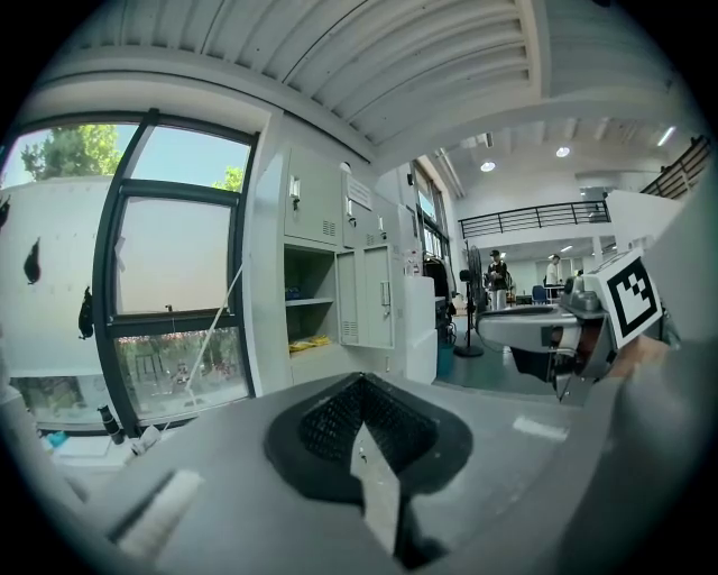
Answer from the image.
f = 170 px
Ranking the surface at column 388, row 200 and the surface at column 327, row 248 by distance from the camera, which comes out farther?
the surface at column 388, row 200
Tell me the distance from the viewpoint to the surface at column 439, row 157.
approx. 3943 mm
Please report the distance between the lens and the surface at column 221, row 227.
approx. 932 mm
